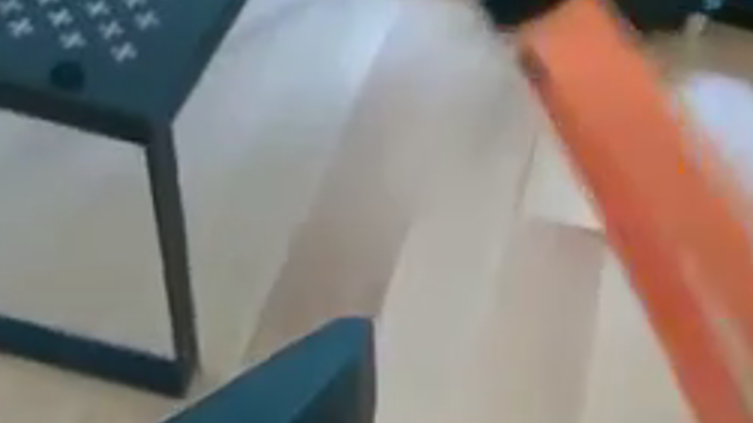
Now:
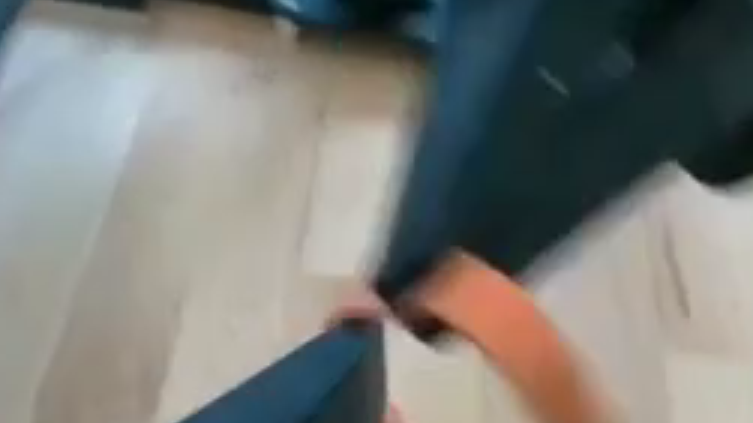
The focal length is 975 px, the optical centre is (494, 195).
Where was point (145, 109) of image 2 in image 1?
[385, 42]
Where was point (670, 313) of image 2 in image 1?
out of view
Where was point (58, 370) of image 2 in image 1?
[292, 270]
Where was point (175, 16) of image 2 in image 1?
out of view
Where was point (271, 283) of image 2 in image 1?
[494, 215]
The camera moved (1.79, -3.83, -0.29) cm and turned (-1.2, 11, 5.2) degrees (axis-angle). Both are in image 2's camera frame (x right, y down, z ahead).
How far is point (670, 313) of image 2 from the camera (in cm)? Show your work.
Same point in image 1: out of view, so can't triangulate
Depth: about 51.4 cm
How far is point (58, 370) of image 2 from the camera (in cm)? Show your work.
Same point in image 1: (292, 270)
Lens distortion: small
Without the rotation = (292, 270) rotated by (1.2, -11, -5.2) degrees = (94, 281)
Shift in y = 281 - 370 = -89 px
Pixels from centre = 281 - 195 = 86 px
Depth = (focal length * move down - pixels from centre * move ahead) / shift = (975 * (-3.83) - 86 * (-0.29)) / (-89) = (-3734.25 - (-24.94)) / (-89) = -3709.31 / (-89) = 41.7 cm
